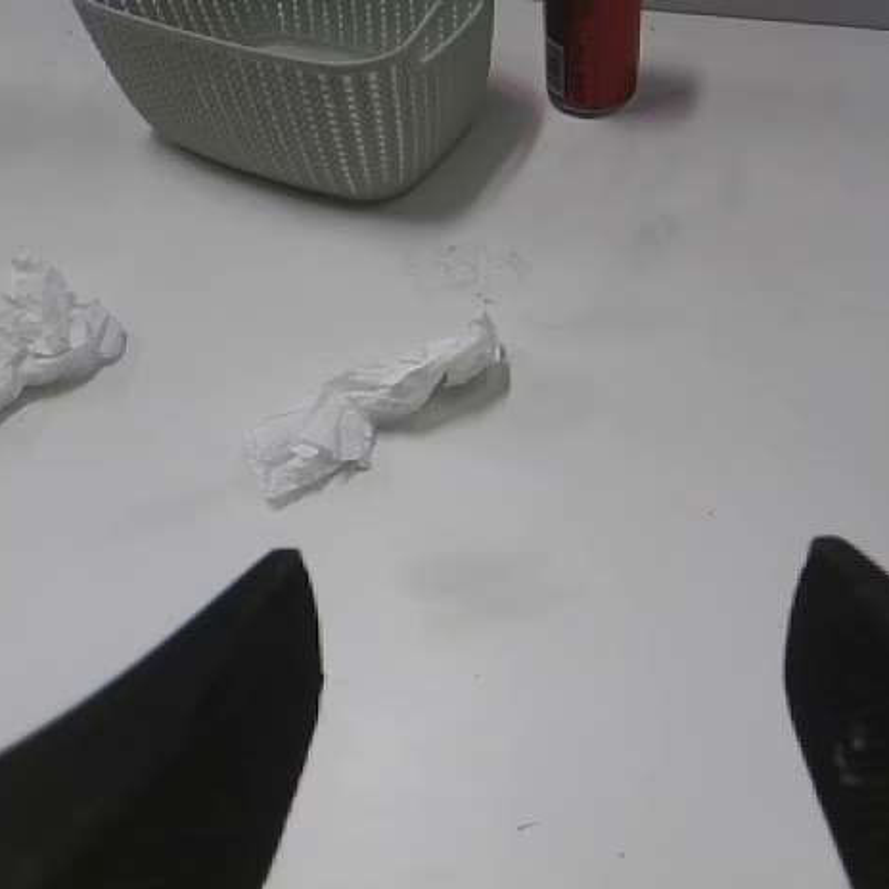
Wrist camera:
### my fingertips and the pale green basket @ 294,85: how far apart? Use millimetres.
That's about 395 millimetres.

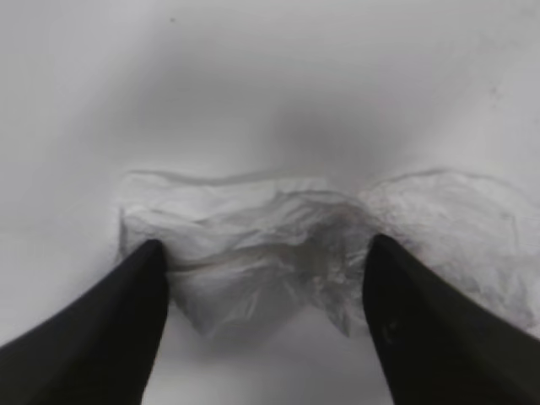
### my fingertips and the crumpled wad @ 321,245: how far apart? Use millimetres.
That's about 18 millimetres.

